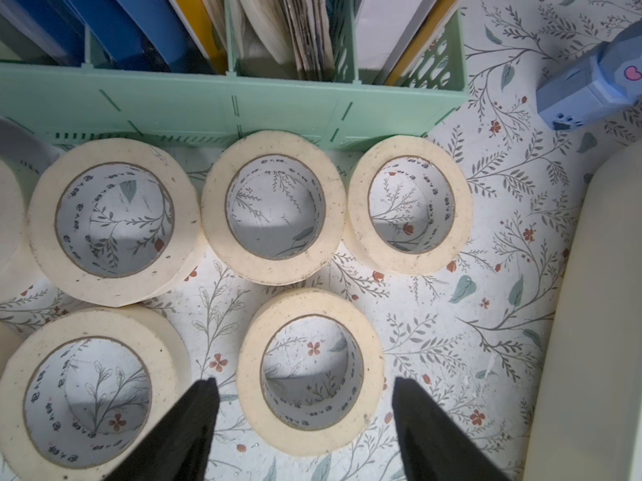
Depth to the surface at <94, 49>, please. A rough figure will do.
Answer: 146 mm
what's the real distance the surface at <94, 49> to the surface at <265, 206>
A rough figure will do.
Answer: 147 mm
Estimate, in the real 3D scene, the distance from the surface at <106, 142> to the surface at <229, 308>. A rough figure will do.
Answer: 152 mm
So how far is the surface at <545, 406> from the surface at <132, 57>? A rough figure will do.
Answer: 430 mm
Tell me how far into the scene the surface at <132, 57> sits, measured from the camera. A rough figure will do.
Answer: 179 mm
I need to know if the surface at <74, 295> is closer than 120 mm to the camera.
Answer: No
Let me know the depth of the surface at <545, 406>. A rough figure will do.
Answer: 259 mm
